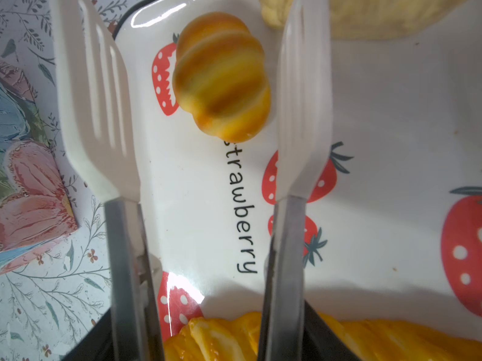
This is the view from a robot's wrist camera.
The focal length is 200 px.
Tell me if the tool tip is pointed at the glossy golden-orange ridged toy croissant at pixel (x=220, y=81) with no more than 2 in of miss. Format: JSON -> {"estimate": false}
In this image, is the small golden pastry at pixel (x=367, y=17) less than 4.3 in from the tips of the fingers? Format: JSON -> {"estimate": false}
Tell me the gap between the fingertips and the tray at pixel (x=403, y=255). Answer in inches. Round it. Format: JSON -> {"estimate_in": 5}
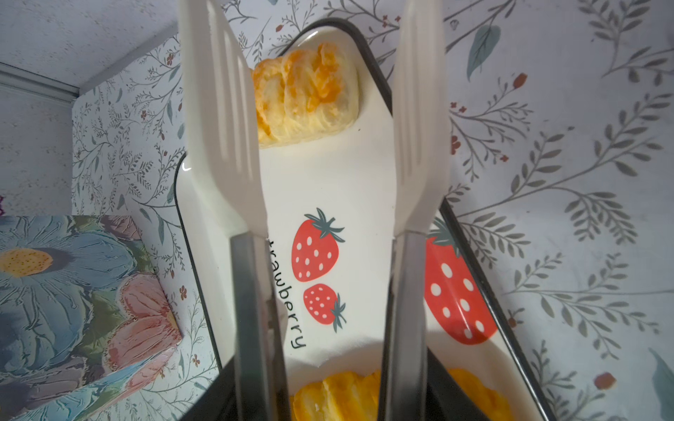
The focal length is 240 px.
Tell me if the tool tip is pointed at the tray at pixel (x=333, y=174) with no more than 0.3 in of miss. Format: JSON -> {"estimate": false}
In this image, is the small golden pastry at pixel (x=305, y=84) less than 4 in from the tips of the fingers? Format: JSON -> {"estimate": false}
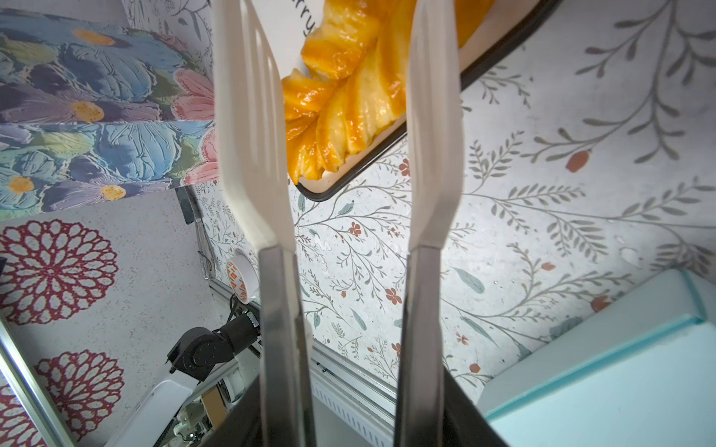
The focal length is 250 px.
In this image, is the glossy golden-orange ridged toy croissant at pixel (x=346, y=103) less than 3 in from the tips of the fingers? Format: JSON -> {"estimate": false}
